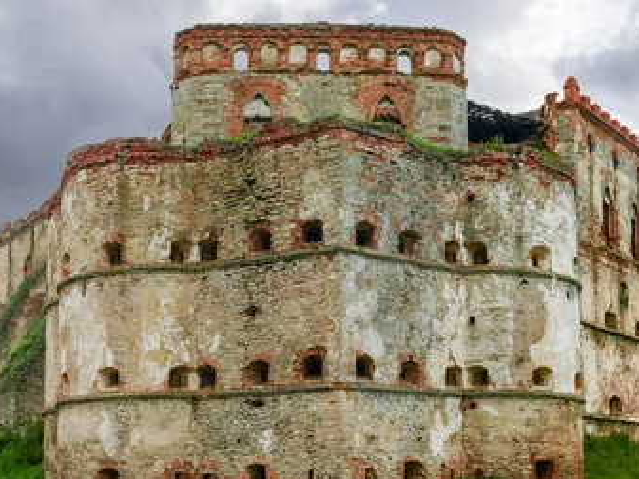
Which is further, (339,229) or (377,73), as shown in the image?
(377,73)

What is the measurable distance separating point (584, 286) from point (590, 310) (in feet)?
3.11

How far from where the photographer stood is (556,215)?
37.1 metres

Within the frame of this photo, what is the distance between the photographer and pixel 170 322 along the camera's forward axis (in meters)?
34.7

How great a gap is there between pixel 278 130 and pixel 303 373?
6764mm

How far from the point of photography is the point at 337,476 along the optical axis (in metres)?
31.4

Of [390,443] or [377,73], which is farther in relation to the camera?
[377,73]

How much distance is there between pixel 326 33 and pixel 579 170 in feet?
34.2

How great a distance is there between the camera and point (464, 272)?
117ft

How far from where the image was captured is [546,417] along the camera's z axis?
35.1m

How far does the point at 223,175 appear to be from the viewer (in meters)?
35.4

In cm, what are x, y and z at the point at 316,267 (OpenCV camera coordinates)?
(-7, 72, 3297)

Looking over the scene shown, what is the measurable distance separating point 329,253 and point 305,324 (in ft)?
6.37

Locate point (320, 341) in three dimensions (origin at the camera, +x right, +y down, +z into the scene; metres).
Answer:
(0.02, 2.62, 32.51)

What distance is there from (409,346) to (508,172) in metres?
6.35

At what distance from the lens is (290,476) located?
31924 mm

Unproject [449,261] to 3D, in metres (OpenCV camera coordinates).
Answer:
(3.71, 0.62, 36.04)

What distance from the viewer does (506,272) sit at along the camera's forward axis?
35.8 m

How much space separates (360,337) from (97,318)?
767 cm

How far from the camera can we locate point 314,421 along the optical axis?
3202 centimetres
